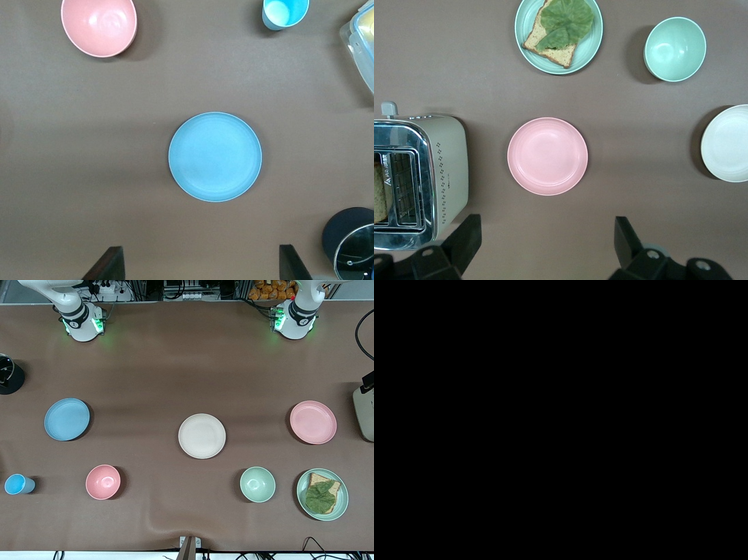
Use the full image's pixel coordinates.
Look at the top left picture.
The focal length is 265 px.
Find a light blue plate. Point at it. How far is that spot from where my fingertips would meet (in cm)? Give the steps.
Where the fingertips would meet: at (202, 248), depth ≈ 16.4 cm
Light blue plate: at (214, 157), depth ≈ 58.4 cm
Forward = object depth - fingertip depth = 58.4 - 16.4 = 42.0 cm
Right of the fingertips ≈ 0.0 cm
Down from the fingertips ≈ -5.1 cm
Straight-line distance = sqrt(forward^2 + right^2 + down^2) = sqrt(42.0^2 + 0.0^2 + (-5.1)^2) = 42.3 cm
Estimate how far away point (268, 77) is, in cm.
55.0
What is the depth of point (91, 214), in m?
0.623
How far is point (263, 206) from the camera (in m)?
0.616
